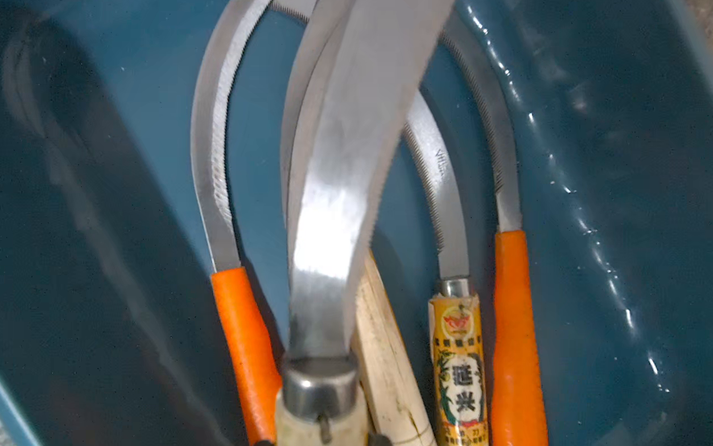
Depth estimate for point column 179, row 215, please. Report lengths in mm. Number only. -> 173
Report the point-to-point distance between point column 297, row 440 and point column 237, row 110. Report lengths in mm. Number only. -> 144
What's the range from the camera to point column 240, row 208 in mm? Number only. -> 177
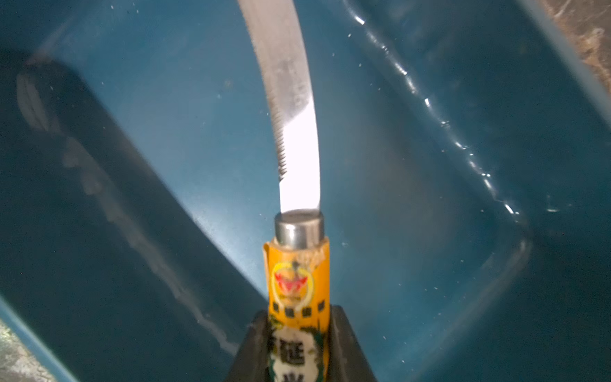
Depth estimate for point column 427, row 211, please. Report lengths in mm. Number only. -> 167
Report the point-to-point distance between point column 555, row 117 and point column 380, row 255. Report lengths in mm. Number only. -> 114
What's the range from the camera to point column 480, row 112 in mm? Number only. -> 141
